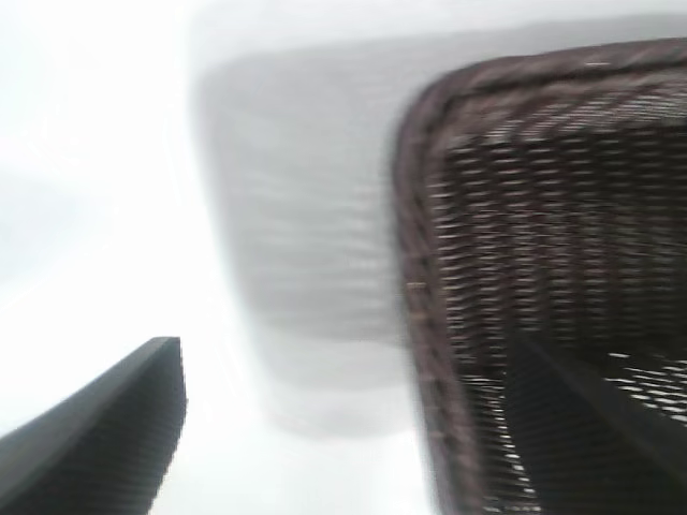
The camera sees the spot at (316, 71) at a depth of 29 centimeters.
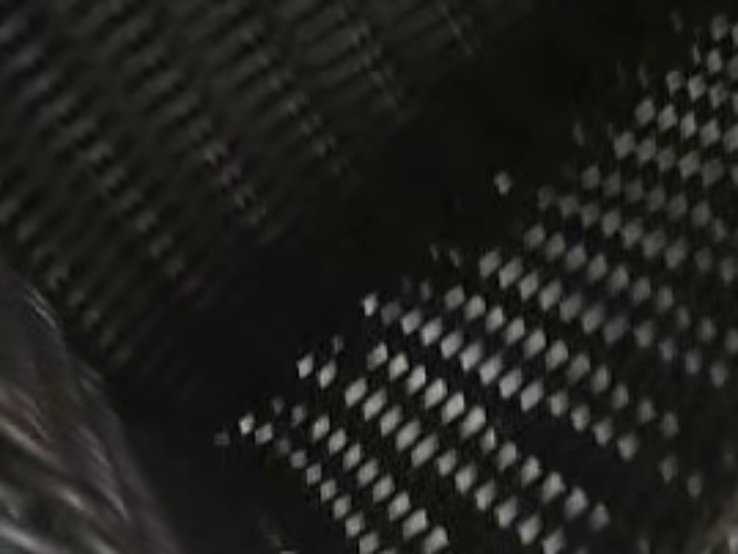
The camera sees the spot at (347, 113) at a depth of 32 centimeters.
